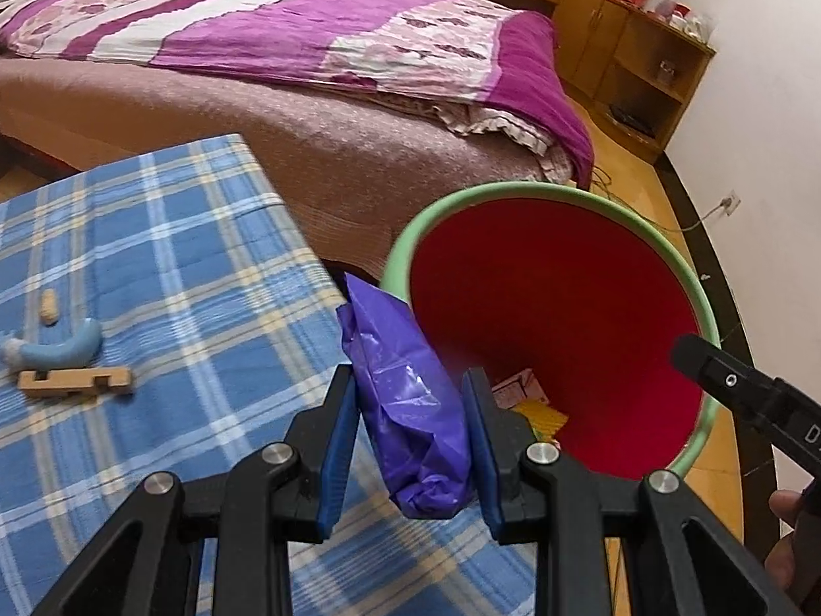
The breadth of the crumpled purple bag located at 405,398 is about 3 cm.
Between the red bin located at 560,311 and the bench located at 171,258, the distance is 34 cm.
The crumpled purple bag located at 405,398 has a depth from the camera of 10 cm.
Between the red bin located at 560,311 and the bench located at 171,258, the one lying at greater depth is the red bin.
